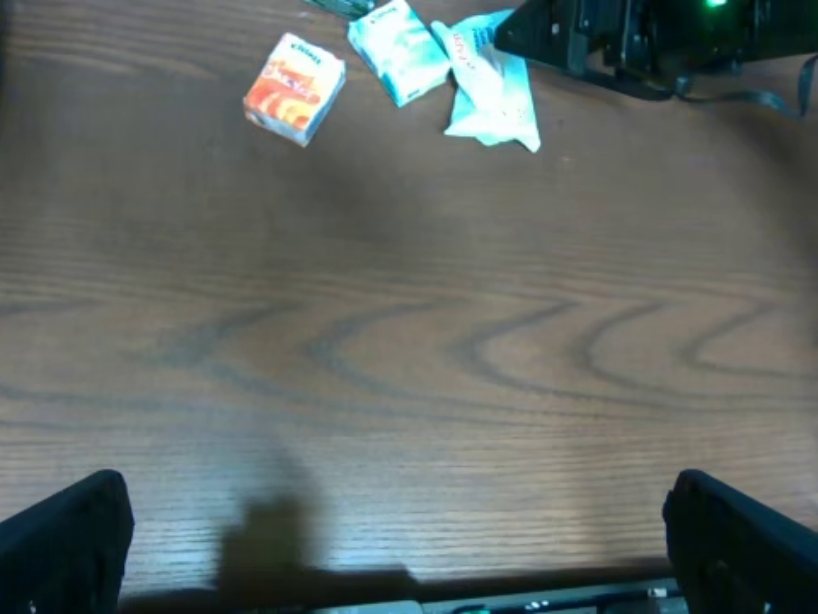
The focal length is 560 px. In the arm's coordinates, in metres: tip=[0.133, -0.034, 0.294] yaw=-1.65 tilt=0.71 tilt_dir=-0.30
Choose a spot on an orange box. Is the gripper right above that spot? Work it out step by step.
Orange box: at (304, 75)
Going straight down, the gripper lands at: (305, 456)
Offset right in the picture ≈ -0.016 m
Offset up in the picture ≈ 0.281 m
Picture right, in the arm's axes = (cos(yaw), sin(yaw)) = (cos(-1.65), sin(-1.65)) = (-0.079, -0.997)
Picture up, in the arm's axes = (-sin(yaw), cos(yaw)) = (0.997, -0.079)
Move = offset right × picture right + offset up × picture up = -0.016 × (-0.079, -0.997) + 0.281 × (0.997, -0.079) = (0.281, -0.006) m
Target = tip + move = (0.133, -0.034) + (0.281, -0.006) = (0.414, -0.040) m
Length of the move = √(0.281² + (-0.006)²) = 0.281 m
Lined up (within 0.02 m)? 0.281 ≥ 0.02, so no
